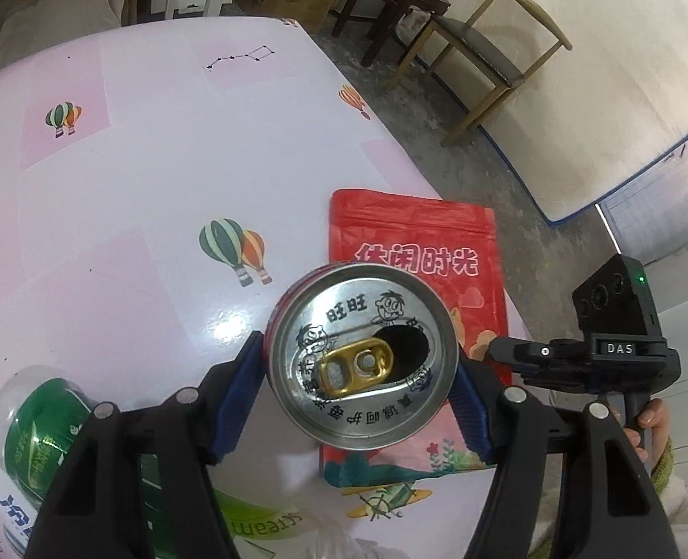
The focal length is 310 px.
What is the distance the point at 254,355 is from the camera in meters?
0.103

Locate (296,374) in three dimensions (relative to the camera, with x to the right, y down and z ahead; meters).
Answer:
(-0.015, 0.030, 0.093)

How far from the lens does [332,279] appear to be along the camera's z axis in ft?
0.324

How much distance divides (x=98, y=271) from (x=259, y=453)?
14.7 centimetres

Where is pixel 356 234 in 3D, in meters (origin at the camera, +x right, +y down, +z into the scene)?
(0.009, -0.033, 0.224)

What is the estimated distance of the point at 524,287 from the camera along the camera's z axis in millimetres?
1057

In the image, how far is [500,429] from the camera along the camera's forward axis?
0.067 meters

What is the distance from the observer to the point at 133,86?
192mm

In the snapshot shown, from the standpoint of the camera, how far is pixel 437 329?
93mm

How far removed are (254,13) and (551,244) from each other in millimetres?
1791

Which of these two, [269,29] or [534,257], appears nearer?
[269,29]

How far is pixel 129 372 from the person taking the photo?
13.9cm

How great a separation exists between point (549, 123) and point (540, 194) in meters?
0.372

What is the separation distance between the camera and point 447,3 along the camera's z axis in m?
0.882

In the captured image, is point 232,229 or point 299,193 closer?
point 232,229

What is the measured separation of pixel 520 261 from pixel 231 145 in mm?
1193

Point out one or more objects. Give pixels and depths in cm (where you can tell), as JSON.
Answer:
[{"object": "green plastic bottle", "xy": [45, 421]}, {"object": "red milk can", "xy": [362, 357], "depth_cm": 9.3}, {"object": "pink table", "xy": [140, 150], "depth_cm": 18.1}]

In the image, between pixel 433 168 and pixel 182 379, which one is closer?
pixel 182 379
